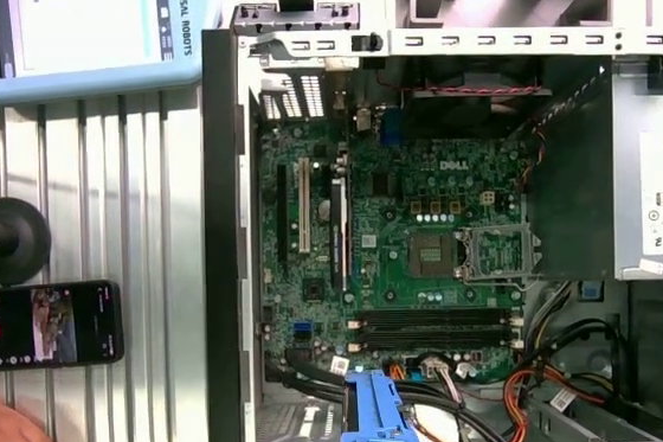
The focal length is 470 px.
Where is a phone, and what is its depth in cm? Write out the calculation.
Location: (63, 325)
Edge pixels: (43, 285), (49, 368)
Apparent size = sqrt((49 - 43)^2 + (368 - 285)^2) = 83 px
Real size ≈ 7.9 cm
Depth = focal length * real size / apparent size = 470 * 7.9 / 83 = 44.7 cm
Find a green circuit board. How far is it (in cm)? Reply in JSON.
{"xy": [416, 192], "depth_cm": 43.8}
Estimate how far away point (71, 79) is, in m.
0.419
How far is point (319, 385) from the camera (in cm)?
37.3
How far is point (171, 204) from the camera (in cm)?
45.3
